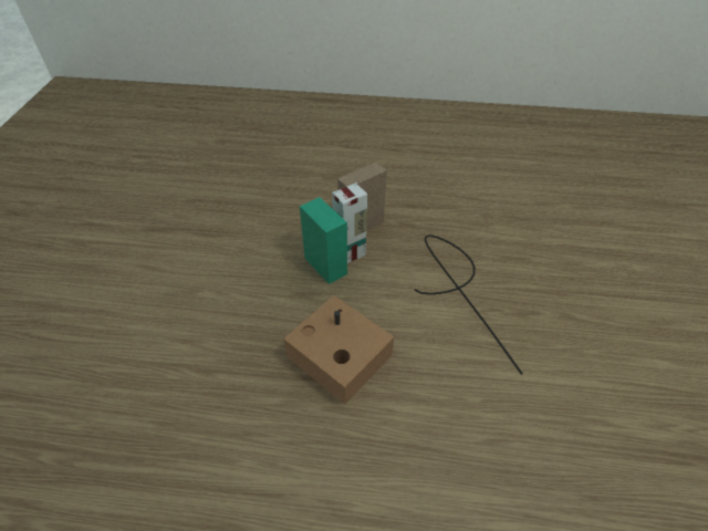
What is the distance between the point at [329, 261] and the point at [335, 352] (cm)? 14.3 centimeters.
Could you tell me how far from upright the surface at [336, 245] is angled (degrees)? 0°.
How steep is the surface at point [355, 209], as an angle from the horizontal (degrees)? 90°.
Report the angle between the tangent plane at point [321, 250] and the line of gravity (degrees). 0°.
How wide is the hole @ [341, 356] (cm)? 2.1 centimeters.
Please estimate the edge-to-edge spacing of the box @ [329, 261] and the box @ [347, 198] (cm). 0.7 centimeters.
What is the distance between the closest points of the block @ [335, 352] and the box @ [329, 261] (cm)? 5.4 centimeters.
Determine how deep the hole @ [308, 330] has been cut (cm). 0.5 centimeters.
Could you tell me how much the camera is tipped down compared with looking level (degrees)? 48°.
